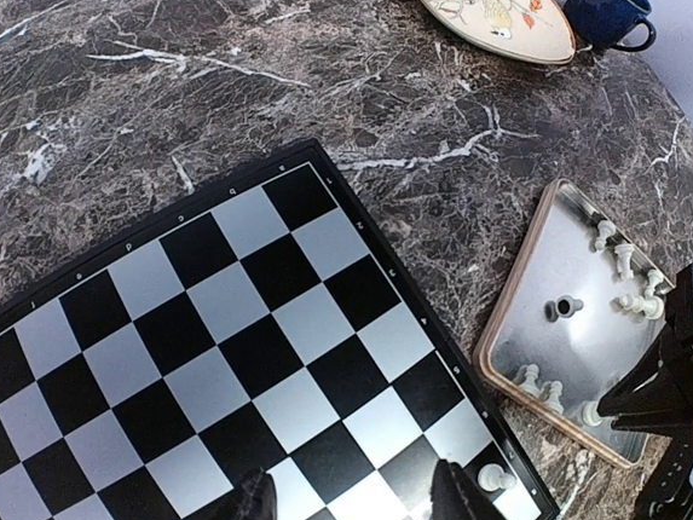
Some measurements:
* **distance camera to pixel (583, 416):** 241 millimeters
* **range to the blue mug seen at (610, 7):** 348 millimeters
* **pixel (172, 154) depth value:** 235 millimeters
* **which farther pixel (364, 398) or pixel (578, 122):** pixel (578, 122)
